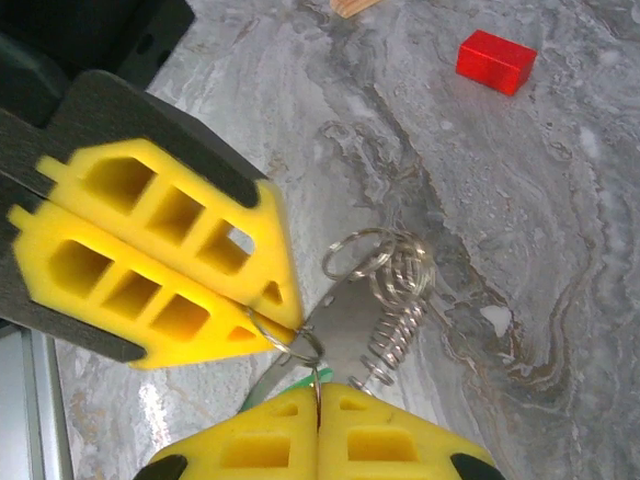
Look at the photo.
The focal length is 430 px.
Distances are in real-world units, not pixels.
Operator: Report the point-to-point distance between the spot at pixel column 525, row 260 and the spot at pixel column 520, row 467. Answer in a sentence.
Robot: The segment joining the spot at pixel column 525, row 260 and the spot at pixel column 520, row 467 has a length of 13.6 cm.
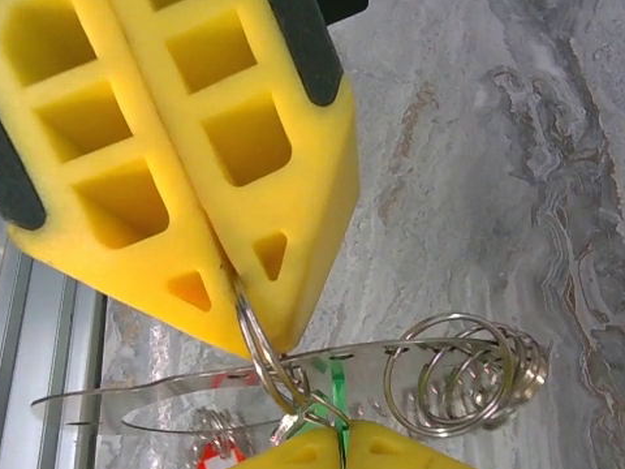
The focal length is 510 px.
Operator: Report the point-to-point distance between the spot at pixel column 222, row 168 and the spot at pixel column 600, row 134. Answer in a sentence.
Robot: The segment joining the spot at pixel column 222, row 168 and the spot at pixel column 600, row 134 has a length of 33.7 cm.
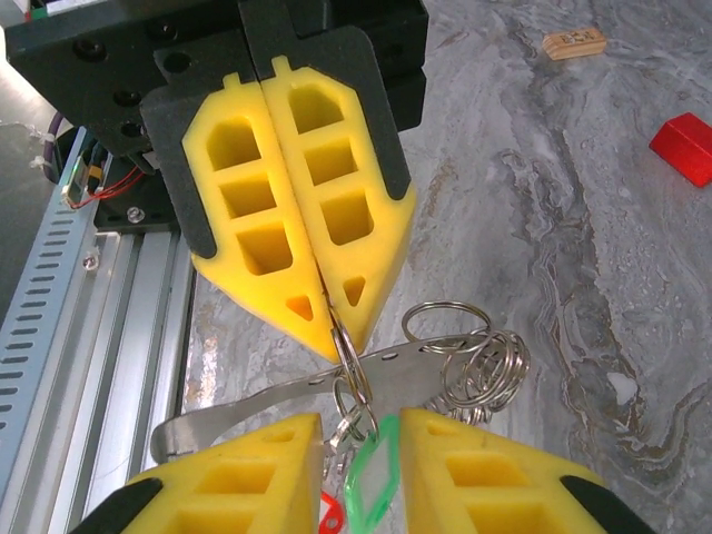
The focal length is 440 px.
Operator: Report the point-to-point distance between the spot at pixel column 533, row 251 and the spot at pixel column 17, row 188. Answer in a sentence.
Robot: The segment joining the spot at pixel column 533, row 251 and the spot at pixel column 17, row 188 has a length of 44.7 cm.
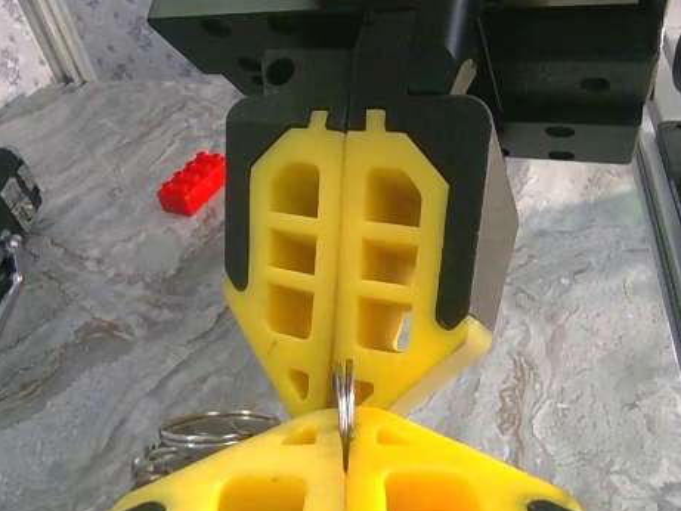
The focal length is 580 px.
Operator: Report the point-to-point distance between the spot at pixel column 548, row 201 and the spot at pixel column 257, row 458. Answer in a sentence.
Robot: The segment joining the spot at pixel column 548, row 201 and the spot at pixel column 257, row 458 has a length of 39.1 cm.
